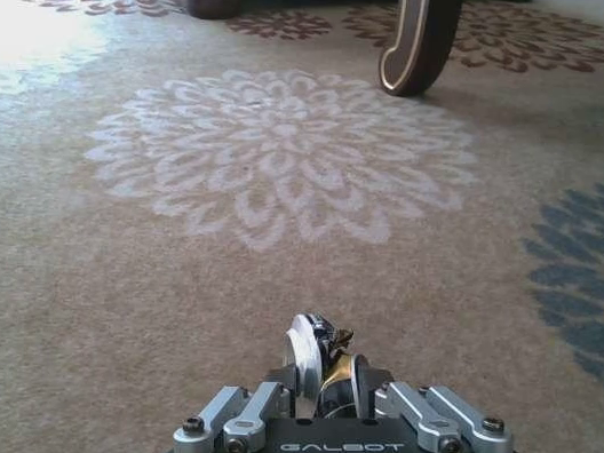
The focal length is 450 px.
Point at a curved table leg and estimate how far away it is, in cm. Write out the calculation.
Position in the image: (419, 46)
Opposite edges: (395, 37), (448, 54)
Size in the image = sqrt((448 - 395)^2 + (54 - 37)^2) = 56 px
Real size: about 7.4 cm
Depth = focal length * real size / size in the image = 450 * 7.4 / 56 = 59.5 cm
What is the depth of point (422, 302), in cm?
32.2
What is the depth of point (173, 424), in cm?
24.4
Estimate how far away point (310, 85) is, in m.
0.643
